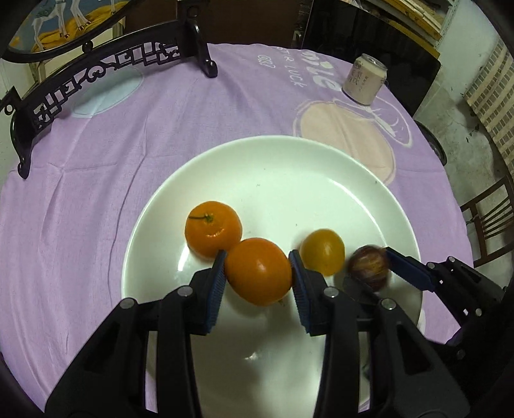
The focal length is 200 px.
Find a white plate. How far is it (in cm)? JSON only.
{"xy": [257, 366], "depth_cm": 11.4}
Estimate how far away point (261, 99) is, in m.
0.25
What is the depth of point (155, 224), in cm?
12.7
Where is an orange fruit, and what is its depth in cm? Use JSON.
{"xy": [257, 269], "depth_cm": 9.8}
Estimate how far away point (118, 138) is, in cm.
19.2
